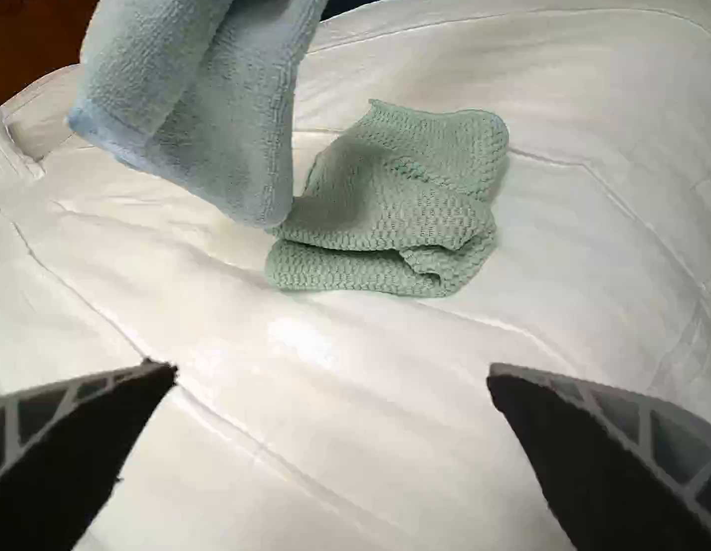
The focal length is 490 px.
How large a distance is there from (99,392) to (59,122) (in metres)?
1.359

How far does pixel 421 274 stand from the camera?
0.254 metres

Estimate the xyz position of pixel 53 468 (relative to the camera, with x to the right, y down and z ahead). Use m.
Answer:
(-0.046, 0.030, 0.068)

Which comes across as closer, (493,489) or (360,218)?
(493,489)

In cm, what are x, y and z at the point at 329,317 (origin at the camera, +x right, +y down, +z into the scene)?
(-1.3, 2.3, 25.6)

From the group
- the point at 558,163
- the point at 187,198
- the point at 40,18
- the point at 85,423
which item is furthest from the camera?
the point at 40,18

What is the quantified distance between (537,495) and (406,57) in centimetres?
42.0

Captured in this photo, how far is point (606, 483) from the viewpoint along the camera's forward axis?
78mm

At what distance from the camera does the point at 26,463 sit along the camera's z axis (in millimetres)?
63

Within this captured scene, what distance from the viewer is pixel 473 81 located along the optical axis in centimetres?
37.8

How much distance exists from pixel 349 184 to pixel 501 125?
95mm

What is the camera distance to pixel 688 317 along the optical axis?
235 mm

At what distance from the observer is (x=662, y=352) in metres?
0.224

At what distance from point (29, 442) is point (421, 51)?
0.492 m

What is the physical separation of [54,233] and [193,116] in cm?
48.3

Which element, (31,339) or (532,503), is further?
(31,339)

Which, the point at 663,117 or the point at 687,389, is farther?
the point at 663,117

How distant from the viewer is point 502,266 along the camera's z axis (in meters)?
0.244

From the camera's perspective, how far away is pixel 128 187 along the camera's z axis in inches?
22.00

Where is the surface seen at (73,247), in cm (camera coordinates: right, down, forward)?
(-30.1, -2.8, 48.8)

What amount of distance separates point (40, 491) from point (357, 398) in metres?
0.163

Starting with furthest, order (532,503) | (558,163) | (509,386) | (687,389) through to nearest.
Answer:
(558,163)
(687,389)
(532,503)
(509,386)

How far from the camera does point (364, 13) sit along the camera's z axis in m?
0.755
